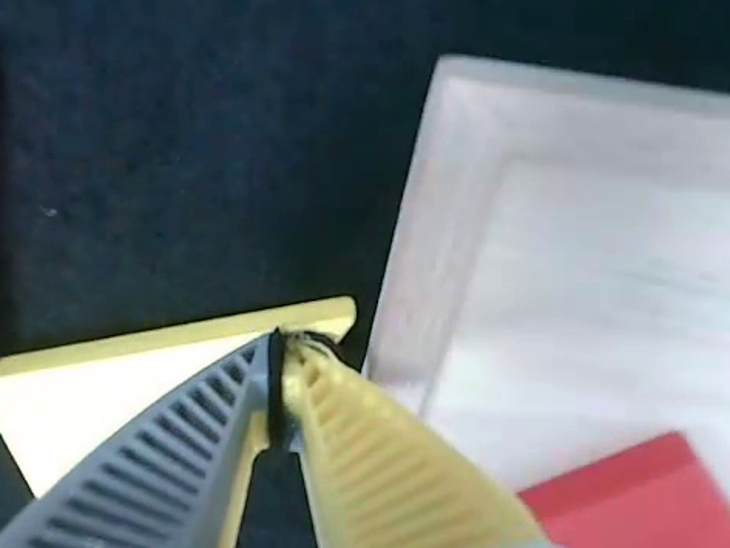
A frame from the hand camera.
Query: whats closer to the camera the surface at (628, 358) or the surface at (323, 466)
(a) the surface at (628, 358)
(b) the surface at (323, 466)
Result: b
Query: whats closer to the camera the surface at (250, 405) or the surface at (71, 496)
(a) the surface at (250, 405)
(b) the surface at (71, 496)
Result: b
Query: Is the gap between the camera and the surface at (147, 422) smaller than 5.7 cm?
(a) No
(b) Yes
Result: a
